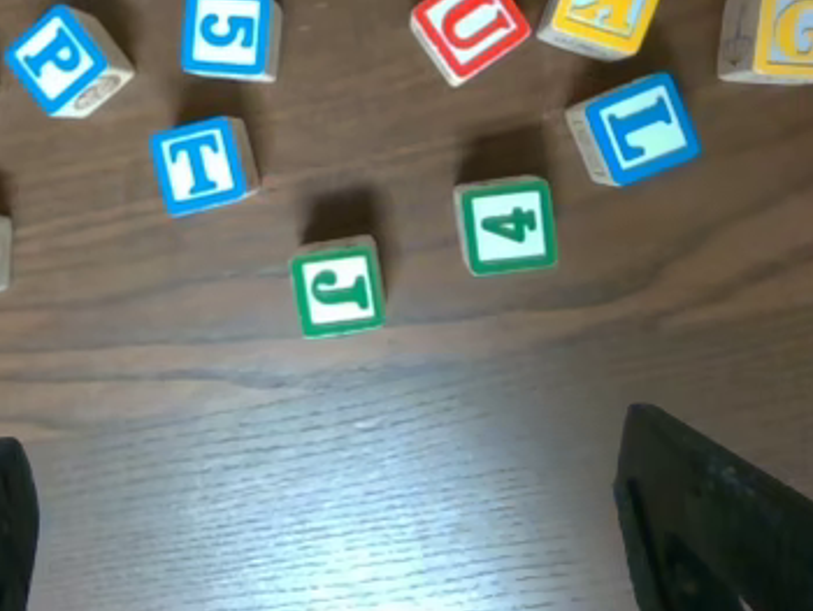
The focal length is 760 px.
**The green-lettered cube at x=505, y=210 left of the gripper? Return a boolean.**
False

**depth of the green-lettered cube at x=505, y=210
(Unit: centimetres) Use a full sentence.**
The distance from the camera to the green-lettered cube at x=505, y=210 is 25.9 cm.

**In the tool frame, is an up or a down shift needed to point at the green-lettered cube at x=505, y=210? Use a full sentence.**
To aim directly at the green-lettered cube at x=505, y=210, the end effector must shift, in its own frame, down.

